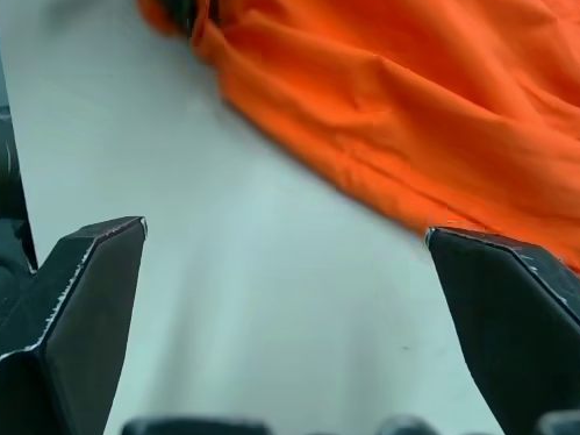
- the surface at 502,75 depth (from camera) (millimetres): 201
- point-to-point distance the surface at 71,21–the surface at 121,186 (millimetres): 94
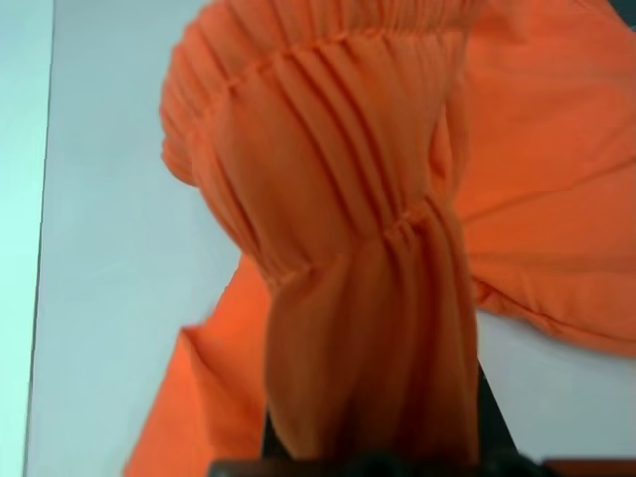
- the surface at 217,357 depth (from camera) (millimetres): 195
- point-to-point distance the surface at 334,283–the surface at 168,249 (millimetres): 189
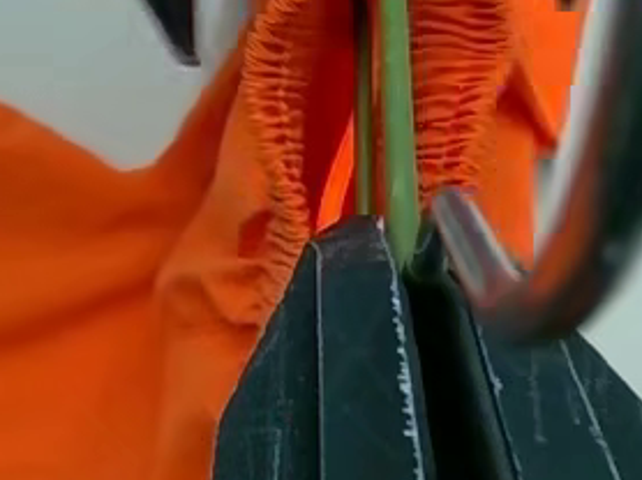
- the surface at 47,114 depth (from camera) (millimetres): 302
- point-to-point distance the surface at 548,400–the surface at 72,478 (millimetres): 215
